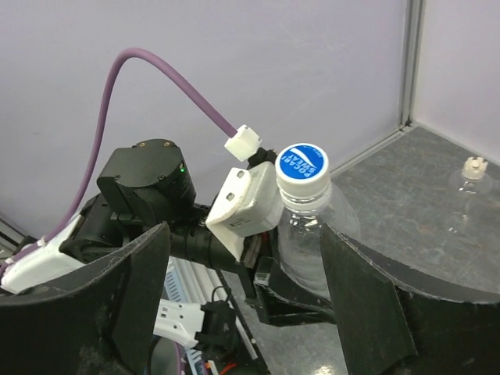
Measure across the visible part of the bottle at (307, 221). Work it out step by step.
Real size ≈ 5.1 cm
Edge pixels: (280, 222), (357, 220)
Apparent size = sqrt((357 - 280)^2 + (222 - 220)^2) = 77 px
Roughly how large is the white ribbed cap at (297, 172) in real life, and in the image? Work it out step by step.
Real size ≈ 3.0 cm
Edge pixels: (276, 180), (328, 162)
Apparent size = sqrt((328 - 276)^2 + (180 - 162)^2) = 55 px
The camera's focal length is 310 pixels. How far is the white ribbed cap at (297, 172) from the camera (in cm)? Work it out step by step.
Depth = focal length * real size / apparent size = 310 * 3.0 / 55 = 16.9 cm
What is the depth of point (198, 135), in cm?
68.1
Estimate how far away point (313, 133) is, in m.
0.83
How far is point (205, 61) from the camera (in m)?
0.60
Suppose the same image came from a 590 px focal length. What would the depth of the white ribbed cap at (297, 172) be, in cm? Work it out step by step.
Depth = focal length * real size / apparent size = 590 * 3.0 / 55 = 32.2 cm
